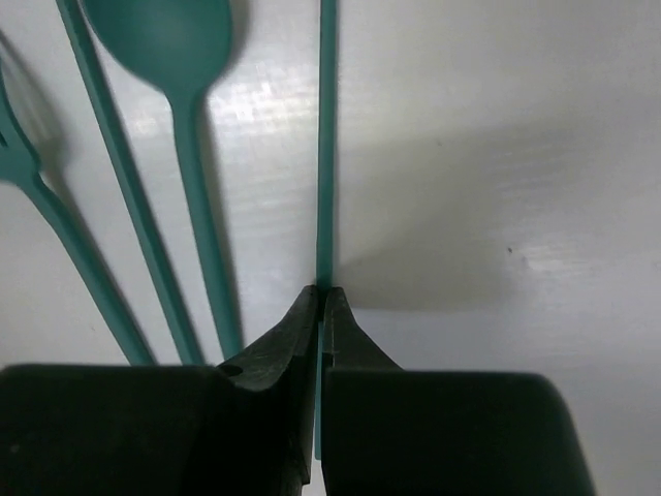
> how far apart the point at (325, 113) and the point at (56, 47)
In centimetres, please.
About 8.8 cm.
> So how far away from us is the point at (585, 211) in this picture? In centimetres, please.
About 13.0 cm.
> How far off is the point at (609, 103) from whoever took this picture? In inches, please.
About 4.6 in.
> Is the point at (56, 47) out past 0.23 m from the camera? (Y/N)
N.
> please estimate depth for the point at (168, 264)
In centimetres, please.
About 15.2 cm.
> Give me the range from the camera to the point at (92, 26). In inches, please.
About 4.5 in.
